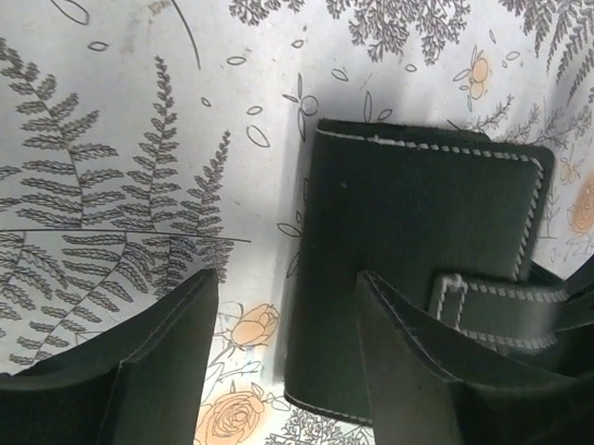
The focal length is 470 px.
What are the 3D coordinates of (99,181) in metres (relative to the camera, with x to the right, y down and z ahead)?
(-0.052, -0.011, 0.122)

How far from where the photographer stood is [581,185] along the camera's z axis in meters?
0.276

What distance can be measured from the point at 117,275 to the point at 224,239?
3.4 centimetres

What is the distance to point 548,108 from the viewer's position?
0.756ft

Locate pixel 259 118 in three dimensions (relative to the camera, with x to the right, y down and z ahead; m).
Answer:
(-0.011, -0.032, 0.143)

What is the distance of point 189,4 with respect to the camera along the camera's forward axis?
0.121 m

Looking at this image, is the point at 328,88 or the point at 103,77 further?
the point at 328,88

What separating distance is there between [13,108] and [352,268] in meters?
0.104

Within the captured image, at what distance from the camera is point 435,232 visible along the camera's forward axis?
14.4cm

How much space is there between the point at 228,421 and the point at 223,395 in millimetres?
13

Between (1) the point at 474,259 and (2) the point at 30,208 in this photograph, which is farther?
(1) the point at 474,259

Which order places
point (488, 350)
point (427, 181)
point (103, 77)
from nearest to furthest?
point (488, 350)
point (103, 77)
point (427, 181)

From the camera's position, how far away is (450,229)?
0.142 metres

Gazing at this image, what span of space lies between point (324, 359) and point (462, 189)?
0.243 feet

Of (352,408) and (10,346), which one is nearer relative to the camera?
(10,346)

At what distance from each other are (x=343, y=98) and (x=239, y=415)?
12.3cm

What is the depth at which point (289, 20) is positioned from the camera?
0.452ft

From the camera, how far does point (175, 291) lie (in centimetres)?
12.2

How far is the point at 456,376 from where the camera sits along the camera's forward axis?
7.0 centimetres

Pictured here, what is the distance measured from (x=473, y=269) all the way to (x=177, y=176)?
0.092 meters

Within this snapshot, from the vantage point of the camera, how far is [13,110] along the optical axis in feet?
0.350

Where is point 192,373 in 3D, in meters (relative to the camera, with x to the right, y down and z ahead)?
(-0.027, 0.039, 0.120)

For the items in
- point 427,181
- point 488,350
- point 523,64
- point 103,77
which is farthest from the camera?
point 523,64
